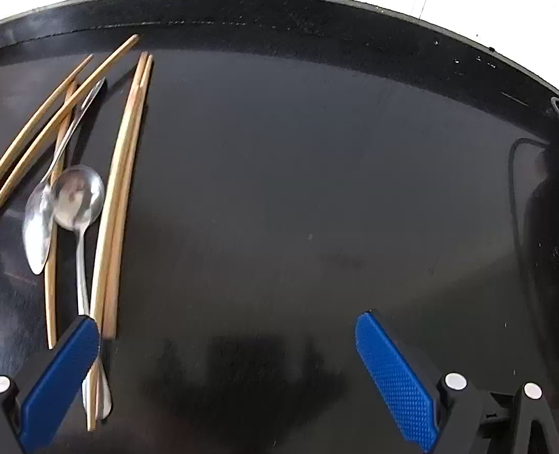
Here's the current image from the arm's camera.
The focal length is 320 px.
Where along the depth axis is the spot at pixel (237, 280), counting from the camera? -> 6.5 in.
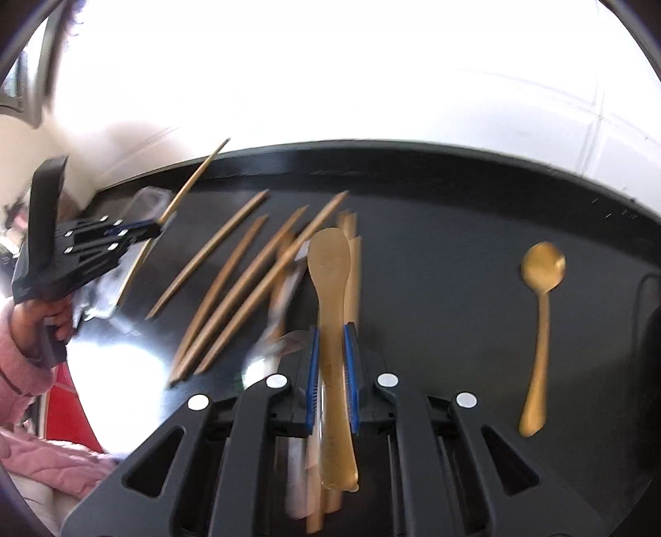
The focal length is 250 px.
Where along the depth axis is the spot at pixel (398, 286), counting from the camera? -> 9.8 in.
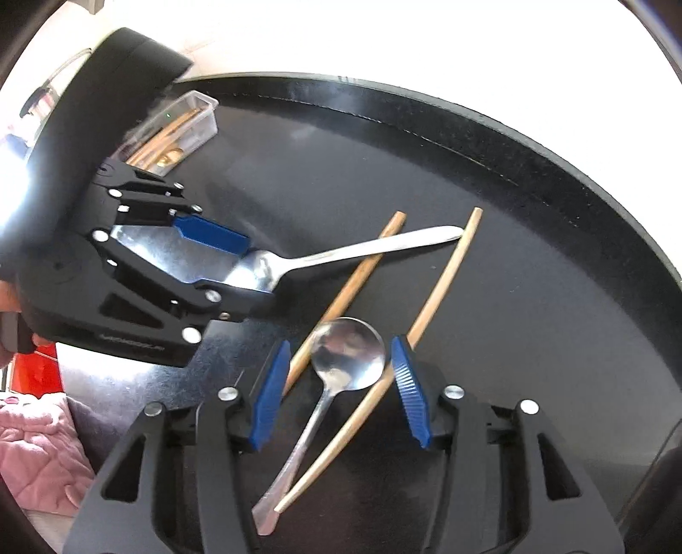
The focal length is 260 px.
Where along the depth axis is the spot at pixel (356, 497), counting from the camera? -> 4.8 in.
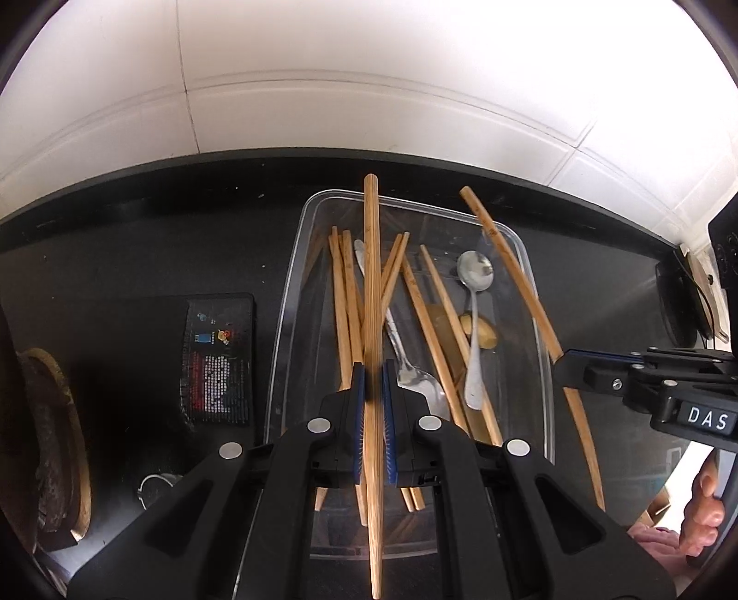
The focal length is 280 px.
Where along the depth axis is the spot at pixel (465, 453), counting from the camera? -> 2.6 in.
